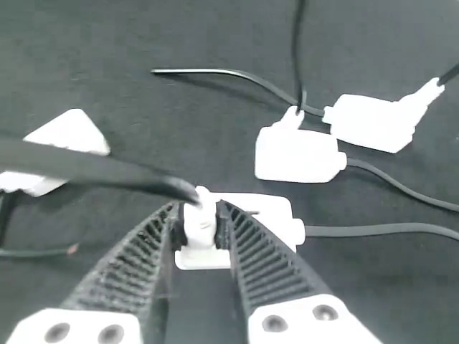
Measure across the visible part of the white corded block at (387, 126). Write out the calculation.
True size ≈ 3.6 cm
Opposite edges: (383, 100), (392, 152)
Size in the image = sqrt((392 - 383)^2 + (152 - 100)^2) = 53 px
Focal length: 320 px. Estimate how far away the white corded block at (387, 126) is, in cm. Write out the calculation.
Distance from the camera = focal length * true size / size in the image = 320 * 3.6 / 53 = 21.7 cm
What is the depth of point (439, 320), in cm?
18.4
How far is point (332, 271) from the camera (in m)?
0.190
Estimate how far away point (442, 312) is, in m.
0.186
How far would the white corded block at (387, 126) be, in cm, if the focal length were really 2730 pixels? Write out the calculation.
Distance from the camera = focal length * true size / size in the image = 2730 * 3.6 / 53 = 185.4 cm
